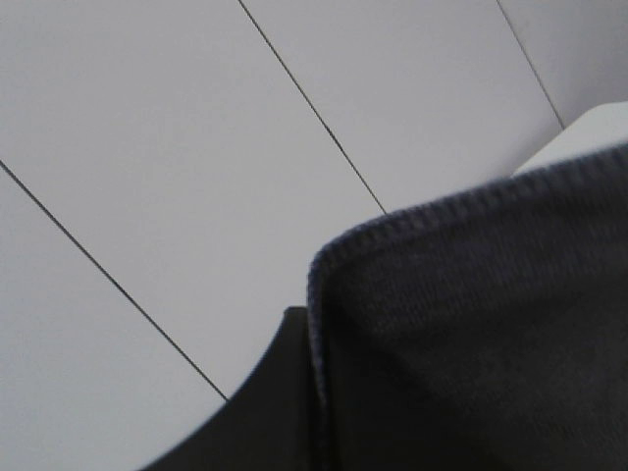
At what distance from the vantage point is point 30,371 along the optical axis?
2.306 feet

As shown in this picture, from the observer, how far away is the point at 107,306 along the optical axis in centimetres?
71.9

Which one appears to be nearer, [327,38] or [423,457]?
[423,457]

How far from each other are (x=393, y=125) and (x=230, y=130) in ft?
0.90

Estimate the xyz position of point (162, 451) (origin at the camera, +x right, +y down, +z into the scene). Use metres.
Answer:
(-0.240, 0.381, 0.783)

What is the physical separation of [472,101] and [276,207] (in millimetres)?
393

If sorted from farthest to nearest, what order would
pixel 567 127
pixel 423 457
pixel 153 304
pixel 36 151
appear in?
pixel 567 127 > pixel 153 304 > pixel 36 151 > pixel 423 457

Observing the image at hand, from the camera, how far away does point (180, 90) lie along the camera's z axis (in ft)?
2.27

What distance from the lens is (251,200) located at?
0.75 meters

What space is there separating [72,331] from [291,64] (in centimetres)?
51.0

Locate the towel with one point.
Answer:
(471, 343)

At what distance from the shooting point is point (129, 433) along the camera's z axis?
76.1cm

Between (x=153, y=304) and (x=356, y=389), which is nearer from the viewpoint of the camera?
(x=356, y=389)

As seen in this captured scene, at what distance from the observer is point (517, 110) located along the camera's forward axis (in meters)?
0.88

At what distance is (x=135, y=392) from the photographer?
754mm

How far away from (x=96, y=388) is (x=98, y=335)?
84 mm

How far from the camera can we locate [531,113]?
894mm

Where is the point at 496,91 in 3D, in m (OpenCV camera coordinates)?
(0.325, -0.216, 0.861)
